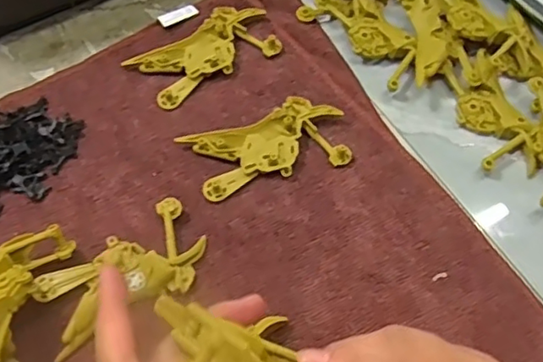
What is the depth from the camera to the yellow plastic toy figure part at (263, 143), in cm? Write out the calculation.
Edges: (196, 153), (342, 111)
True size across the view: about 9.9 cm
Size in the image = sqrt((342 - 196)^2 + (153 - 111)^2) = 152 px
Focal length: about 590 px
Distance = focal length * true size / size in the image = 590 * 9.9 / 152 = 38.4 cm
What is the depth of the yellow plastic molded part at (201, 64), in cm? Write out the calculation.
Edges: (143, 72), (264, 9)
True size across the view: about 9.9 cm
Size in the image = sqrt((264 - 143)^2 + (72 - 9)^2) = 136 px
Distance = focal length * true size / size in the image = 590 * 9.9 / 136 = 42.9 cm
